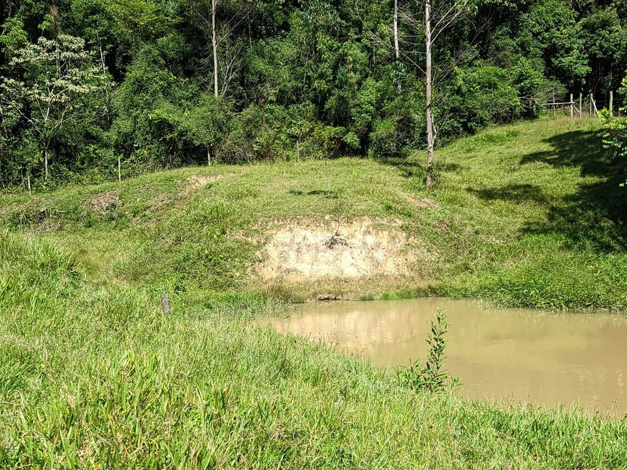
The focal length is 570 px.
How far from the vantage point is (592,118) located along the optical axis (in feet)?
107

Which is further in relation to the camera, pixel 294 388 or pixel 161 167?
pixel 161 167

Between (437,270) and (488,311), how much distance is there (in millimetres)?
3655

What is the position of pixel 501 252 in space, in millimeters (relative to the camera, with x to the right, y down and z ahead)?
(6062, 590, 18081)

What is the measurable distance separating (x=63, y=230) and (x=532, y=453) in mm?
20561

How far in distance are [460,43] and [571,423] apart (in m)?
37.9

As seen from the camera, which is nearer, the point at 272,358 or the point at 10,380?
the point at 10,380

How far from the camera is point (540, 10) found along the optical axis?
39.2m

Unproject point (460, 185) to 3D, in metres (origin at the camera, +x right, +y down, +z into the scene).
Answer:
(6.11, -2.02, 23.43)

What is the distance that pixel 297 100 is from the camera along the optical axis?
3633cm

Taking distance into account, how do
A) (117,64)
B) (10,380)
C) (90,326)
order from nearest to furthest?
(10,380) < (90,326) < (117,64)

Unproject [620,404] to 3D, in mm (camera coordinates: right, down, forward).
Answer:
(4330, 2385, 7800)

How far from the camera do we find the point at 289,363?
6.31 m

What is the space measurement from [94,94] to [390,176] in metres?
19.0

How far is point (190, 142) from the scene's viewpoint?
32.8 m

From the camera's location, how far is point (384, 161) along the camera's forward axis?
2800cm

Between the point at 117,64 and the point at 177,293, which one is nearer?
the point at 177,293

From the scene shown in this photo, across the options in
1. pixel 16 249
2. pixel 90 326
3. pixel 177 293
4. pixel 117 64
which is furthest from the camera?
pixel 117 64

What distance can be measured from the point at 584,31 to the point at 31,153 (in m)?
36.4

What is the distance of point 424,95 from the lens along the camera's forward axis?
30.5m

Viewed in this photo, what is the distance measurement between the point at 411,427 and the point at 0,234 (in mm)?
7906

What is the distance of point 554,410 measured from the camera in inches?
258

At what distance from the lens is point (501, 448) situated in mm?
4895
